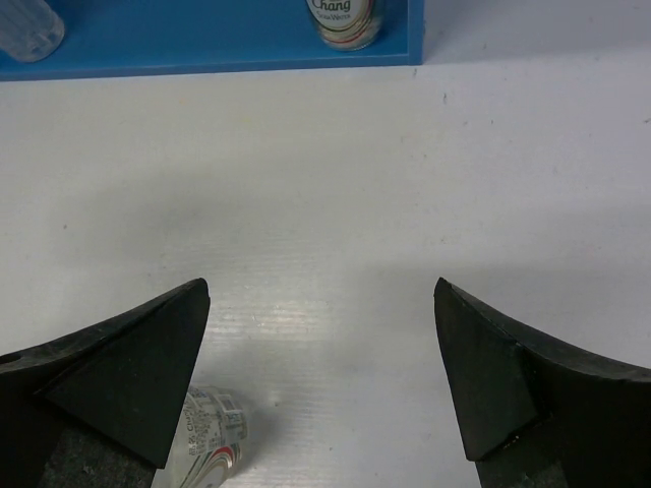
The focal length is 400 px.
is there a bottle here
Answer yes or no.
Answer:
yes
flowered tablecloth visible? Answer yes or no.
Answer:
no
From this vantage point, how far off is the surface at (568, 122)? Tell me briefly.
Answer:
Roughly 296 mm.
